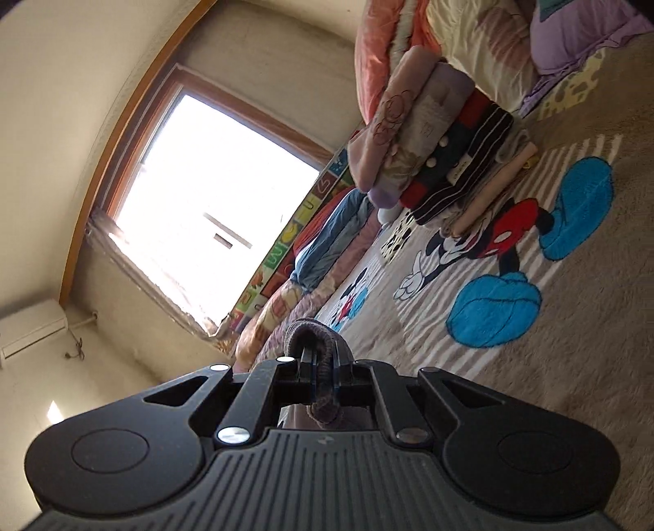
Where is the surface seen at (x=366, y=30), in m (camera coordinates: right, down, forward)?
(0.123, -0.696, 0.652)

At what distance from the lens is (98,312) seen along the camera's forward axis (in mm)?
2193

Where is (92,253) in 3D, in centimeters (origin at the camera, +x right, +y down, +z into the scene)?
(-197.9, -18.6, 206.4)

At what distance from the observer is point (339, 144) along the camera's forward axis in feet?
5.574

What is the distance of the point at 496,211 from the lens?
1.074 ft

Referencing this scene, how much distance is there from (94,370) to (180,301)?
1072 millimetres

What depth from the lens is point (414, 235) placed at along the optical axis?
623mm

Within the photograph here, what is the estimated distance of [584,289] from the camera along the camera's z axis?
5.25 inches

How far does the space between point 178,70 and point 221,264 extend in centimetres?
150.6

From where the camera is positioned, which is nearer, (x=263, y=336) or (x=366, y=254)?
(x=366, y=254)

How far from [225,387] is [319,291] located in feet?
4.203

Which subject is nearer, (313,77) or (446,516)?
(446,516)

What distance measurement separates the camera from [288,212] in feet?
6.244

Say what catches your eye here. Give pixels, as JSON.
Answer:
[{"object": "ribbed cuff", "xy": [314, 338]}]

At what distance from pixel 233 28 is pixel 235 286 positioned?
73.78 inches

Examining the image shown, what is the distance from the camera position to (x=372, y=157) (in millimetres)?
347

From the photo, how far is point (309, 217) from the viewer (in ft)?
5.819

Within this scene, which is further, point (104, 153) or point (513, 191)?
point (104, 153)
